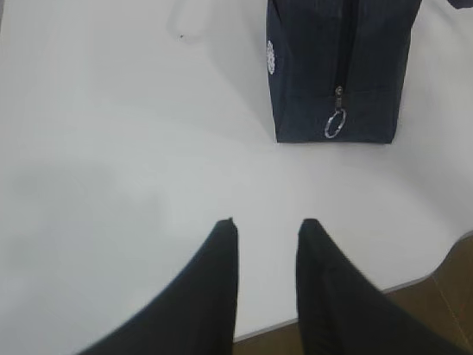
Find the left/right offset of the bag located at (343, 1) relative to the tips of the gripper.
right 64 millimeters
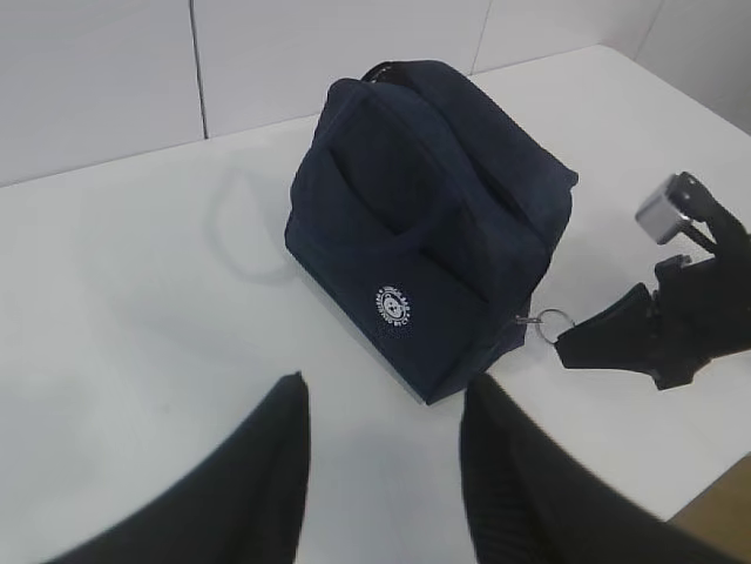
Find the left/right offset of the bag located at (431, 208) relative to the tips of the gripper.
right 31 millimeters
